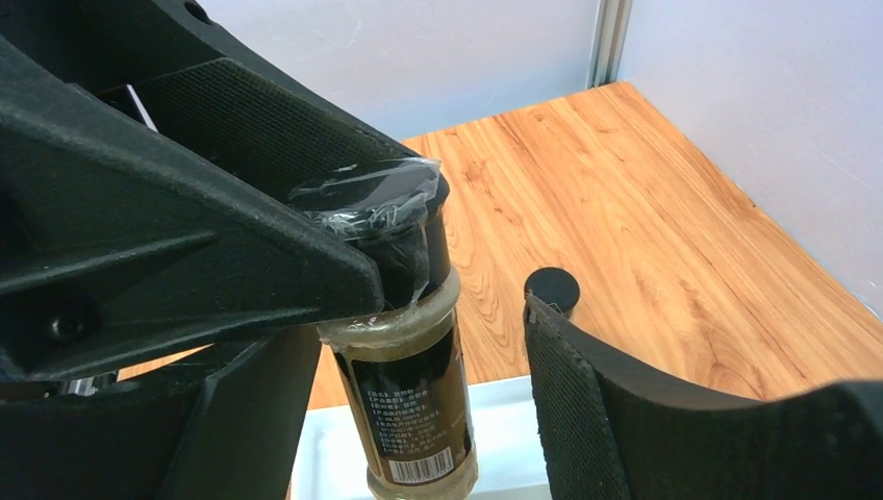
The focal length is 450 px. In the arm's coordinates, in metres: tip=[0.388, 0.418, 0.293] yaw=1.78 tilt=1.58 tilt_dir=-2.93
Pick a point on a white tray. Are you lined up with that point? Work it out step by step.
White tray: at (329, 464)
Where the gripper would land, going straight down: (419, 305)
Offset right in the picture ≈ -0.103 m
Offset up in the picture ≈ 0.024 m, ignoring height (the point only appears below the landing spot because of the viewpoint)
Picture right, in the arm's axes = (cos(yaw), sin(yaw)) = (cos(1.78), sin(1.78)) = (-0.208, 0.978)
Picture up, in the arm's axes = (-sin(yaw), cos(yaw)) = (-0.978, -0.208)
Move = offset right * picture right + offset up * picture up = -0.103 * (-0.208, 0.978) + 0.024 * (-0.978, -0.208) = (-0.002, -0.106) m
Target = tip + move = (0.388, 0.418) + (-0.002, -0.106) = (0.386, 0.312) m
Length of the move = sqrt((-0.002)^2 + (-0.106)^2) = 0.106 m
Lined up (within 0.02 m)? 0.106 >= 0.02, so no
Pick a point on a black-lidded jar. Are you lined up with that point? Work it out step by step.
Black-lidded jar: at (378, 203)
Where the gripper would land, going straight down: (419, 305)
Offset right in the picture ≈ -0.002 m
Offset up in the picture ≈ -0.014 m, ignoring height (the point only appears above the landing spot because of the viewpoint)
Picture right, in the arm's axes = (cos(yaw), sin(yaw)) = (cos(1.78), sin(1.78)) = (-0.208, 0.978)
Picture up, in the arm's axes = (-sin(yaw), cos(yaw)) = (-0.978, -0.208)
Move = offset right * picture right + offset up * picture up = -0.002 * (-0.208, 0.978) + (-0.014) * (-0.978, -0.208) = (0.014, 0.001) m
Target = tip + move = (0.388, 0.418) + (0.014, 0.001) = (0.402, 0.419) m
Length of the move = sqrt(0.014^2 + 0.001^2) = 0.014 m
Lined up (within 0.02 m)? 0.014 < 0.02, so yes
